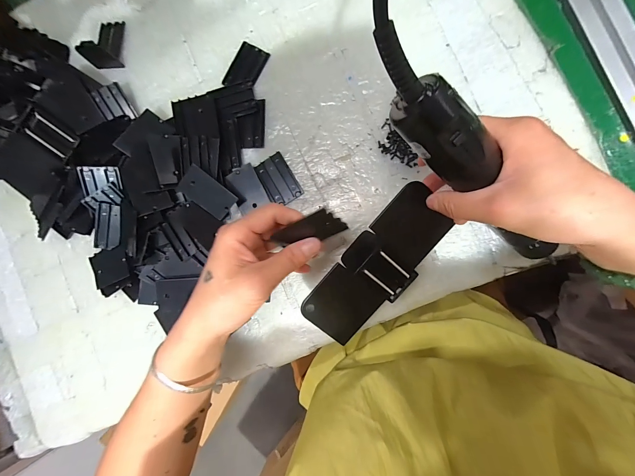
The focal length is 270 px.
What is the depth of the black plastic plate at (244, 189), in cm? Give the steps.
Edge pixels: (234, 169), (254, 209)
Physical size ≈ 5.0 cm
Apparent size = √((254 - 234)² + (209 - 169)²) = 45 px
Distance from the camera = focal length · physical size / apparent size = 270 · 5.0 / 45 = 30.0 cm
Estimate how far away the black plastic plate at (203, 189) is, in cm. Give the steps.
Edge pixels: (182, 178), (230, 211)
Physical size ≈ 6.3 cm
Apparent size = √((230 - 182)² + (211 - 178)²) = 58 px
Distance from the camera = focal length · physical size / apparent size = 270 · 6.3 / 58 = 29.3 cm
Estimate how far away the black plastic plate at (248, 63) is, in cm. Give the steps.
Edge pixels: (248, 42), (224, 86)
Physical size ≈ 5.6 cm
Apparent size = √((248 - 224)² + (86 - 42)²) = 50 px
Distance from the camera = focal length · physical size / apparent size = 270 · 5.6 / 50 = 30.2 cm
